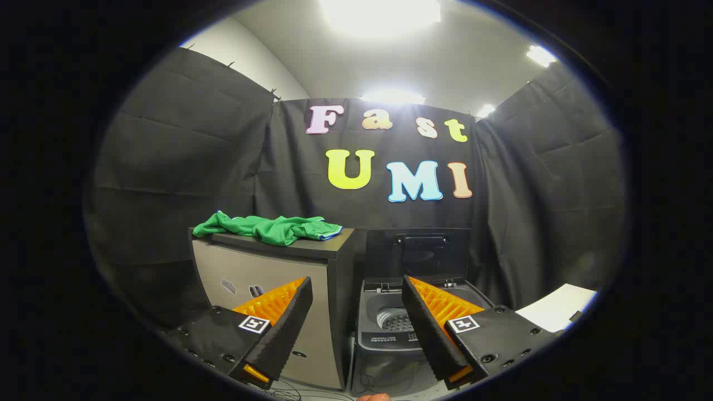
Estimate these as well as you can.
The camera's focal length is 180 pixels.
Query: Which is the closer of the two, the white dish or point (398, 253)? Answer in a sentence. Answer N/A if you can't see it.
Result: N/A
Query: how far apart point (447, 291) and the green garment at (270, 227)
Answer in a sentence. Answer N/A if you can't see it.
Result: The real-world distance between point (447, 291) and the green garment at (270, 227) is approximately 55.5 cm.
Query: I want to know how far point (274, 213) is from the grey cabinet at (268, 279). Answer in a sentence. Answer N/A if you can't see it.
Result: The vector from point (274, 213) to the grey cabinet at (268, 279) has a length of 85.0 cm.
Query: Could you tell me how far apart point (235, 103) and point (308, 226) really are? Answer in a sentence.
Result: Taking depth into account, point (235, 103) and point (308, 226) are 117.4 cm apart.
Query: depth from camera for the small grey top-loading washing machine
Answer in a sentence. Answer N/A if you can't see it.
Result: The camera depth at the small grey top-loading washing machine is 31.5 cm.
